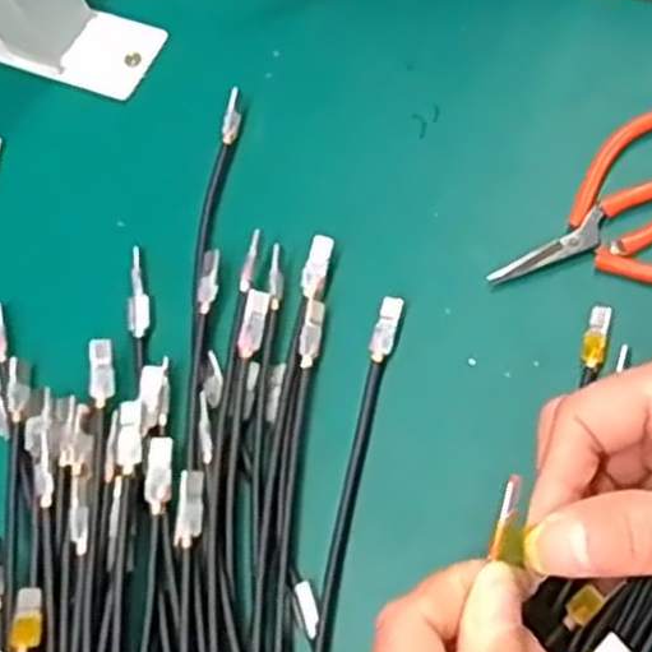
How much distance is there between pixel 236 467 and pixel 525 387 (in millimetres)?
105

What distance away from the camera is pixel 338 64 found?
0.414 meters

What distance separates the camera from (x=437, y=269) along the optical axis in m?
0.370

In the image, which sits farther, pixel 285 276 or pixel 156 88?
pixel 156 88

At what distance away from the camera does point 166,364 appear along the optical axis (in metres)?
0.369

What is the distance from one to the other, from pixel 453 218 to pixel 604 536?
164 millimetres

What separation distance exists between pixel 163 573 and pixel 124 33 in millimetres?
235

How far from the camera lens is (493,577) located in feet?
0.832

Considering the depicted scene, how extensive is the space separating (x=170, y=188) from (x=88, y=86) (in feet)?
0.227

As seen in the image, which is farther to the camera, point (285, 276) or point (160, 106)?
point (160, 106)

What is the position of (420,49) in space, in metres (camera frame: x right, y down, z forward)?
(0.041, -0.122, 0.410)

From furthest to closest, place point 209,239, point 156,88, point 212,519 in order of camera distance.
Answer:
point 156,88 → point 209,239 → point 212,519

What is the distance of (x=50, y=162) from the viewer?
425mm

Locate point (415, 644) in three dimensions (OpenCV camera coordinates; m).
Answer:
(0.023, 0.074, 0.244)

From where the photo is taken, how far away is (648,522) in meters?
0.241

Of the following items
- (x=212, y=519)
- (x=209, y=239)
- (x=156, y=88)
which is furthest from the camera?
(x=156, y=88)

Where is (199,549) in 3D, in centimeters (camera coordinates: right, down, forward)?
(-3.9, 7.1, 34.4)

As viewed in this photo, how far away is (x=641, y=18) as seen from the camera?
39.5 cm

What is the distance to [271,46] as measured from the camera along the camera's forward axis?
0.422 metres

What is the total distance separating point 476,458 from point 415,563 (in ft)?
0.131

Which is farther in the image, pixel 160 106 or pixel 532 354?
pixel 160 106

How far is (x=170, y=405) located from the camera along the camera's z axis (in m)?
0.366

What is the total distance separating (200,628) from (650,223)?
209 mm
